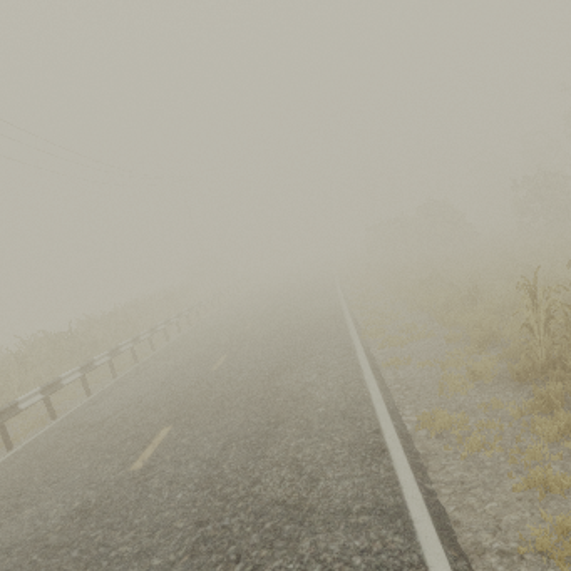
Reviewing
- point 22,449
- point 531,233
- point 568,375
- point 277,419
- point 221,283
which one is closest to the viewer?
point 568,375

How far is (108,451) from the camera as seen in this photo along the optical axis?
8791 mm

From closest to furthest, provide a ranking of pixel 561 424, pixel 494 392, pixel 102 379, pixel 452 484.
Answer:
1. pixel 452 484
2. pixel 561 424
3. pixel 494 392
4. pixel 102 379

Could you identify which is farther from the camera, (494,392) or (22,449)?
(22,449)

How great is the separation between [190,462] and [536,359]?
17.7 feet

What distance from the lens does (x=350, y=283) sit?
94.3 ft

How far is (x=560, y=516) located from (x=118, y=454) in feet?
21.8

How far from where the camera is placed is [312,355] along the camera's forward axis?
490 inches

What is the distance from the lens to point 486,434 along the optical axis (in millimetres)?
6324

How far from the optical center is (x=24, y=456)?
1012cm

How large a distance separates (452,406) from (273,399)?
3293 millimetres

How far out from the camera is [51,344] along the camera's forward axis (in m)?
18.2

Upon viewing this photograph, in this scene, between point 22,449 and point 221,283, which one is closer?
point 22,449

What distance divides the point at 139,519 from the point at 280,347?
28.5ft

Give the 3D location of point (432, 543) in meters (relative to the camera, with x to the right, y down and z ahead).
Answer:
(1.24, 2.18, 4.16)

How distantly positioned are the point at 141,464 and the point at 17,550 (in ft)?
6.64

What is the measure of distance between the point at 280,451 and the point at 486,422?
276cm

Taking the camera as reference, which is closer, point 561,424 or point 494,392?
point 561,424

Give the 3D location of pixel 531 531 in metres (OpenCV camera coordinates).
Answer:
(2.12, 2.12, 4.19)

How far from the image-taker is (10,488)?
8300 millimetres

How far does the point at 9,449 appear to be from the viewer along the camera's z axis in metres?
11.5
